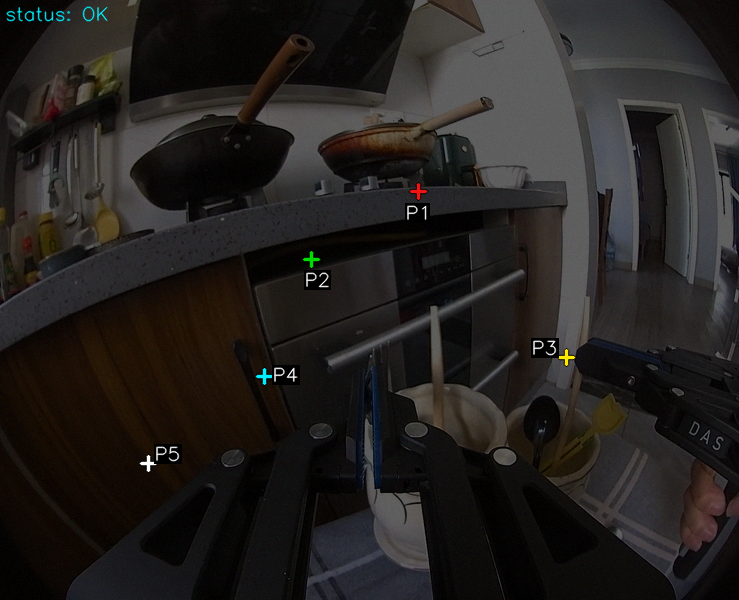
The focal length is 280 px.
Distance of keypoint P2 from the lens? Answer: The depth is 14.4 inches.
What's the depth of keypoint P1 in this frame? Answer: 14.7 inches, roughly.
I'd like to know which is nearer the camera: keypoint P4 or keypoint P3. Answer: Pretty sure it's keypoint P4.
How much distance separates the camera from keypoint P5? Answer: It's about 9.4 inches away.
